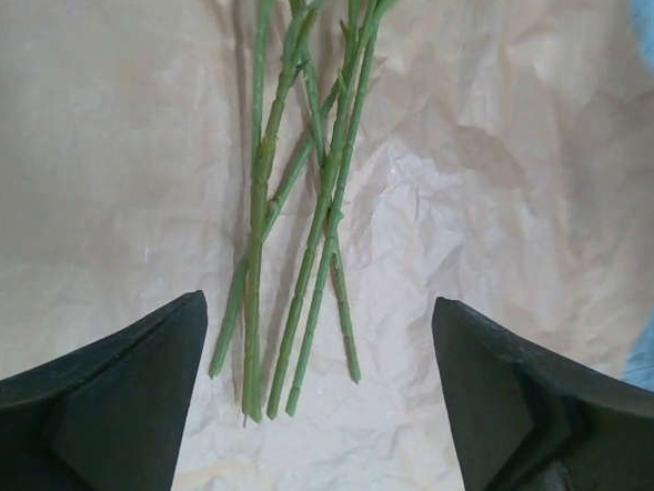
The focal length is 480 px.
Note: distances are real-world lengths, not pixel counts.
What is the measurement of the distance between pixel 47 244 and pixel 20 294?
0.077ft

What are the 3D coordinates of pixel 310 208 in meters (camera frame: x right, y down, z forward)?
(-0.009, -0.019, 0.249)

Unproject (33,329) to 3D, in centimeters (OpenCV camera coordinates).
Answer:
(-12.5, 3.6, 20.2)

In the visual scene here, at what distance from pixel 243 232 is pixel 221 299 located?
1.38 inches

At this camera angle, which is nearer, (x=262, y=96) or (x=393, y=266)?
(x=262, y=96)

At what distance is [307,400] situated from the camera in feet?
0.881

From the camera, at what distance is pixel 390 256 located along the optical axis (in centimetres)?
27.1

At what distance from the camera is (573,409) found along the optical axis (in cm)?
6.7

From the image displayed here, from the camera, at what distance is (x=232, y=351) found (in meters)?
0.245

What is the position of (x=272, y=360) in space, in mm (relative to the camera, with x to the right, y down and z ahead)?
(-29, 62, 255)

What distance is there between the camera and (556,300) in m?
0.320

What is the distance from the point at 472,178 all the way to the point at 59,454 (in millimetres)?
255

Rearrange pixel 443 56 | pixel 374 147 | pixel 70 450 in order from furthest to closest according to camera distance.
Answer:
pixel 443 56 > pixel 374 147 > pixel 70 450

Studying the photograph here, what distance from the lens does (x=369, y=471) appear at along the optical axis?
0.293 metres

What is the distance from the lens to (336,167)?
0.812ft

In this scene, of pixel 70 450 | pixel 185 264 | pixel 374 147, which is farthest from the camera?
pixel 374 147

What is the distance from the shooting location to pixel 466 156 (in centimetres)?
28.1

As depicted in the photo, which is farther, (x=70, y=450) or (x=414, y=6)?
(x=414, y=6)

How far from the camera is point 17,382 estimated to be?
0.081 metres

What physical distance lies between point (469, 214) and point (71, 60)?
215 millimetres

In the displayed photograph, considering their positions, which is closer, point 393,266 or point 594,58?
point 393,266

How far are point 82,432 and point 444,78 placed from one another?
0.862 ft

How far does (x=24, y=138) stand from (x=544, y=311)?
1.007ft
